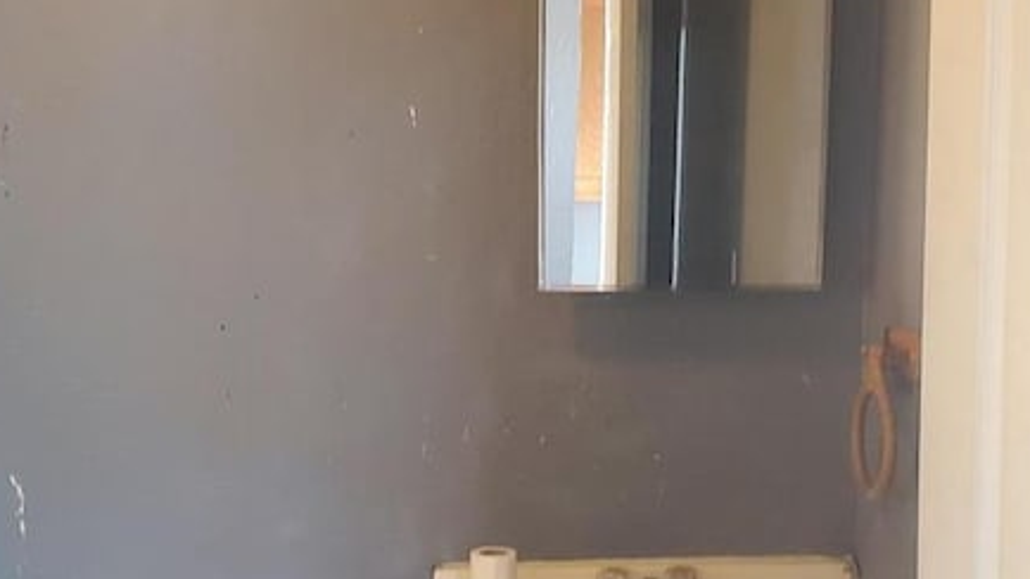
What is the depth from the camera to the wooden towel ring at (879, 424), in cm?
210.0
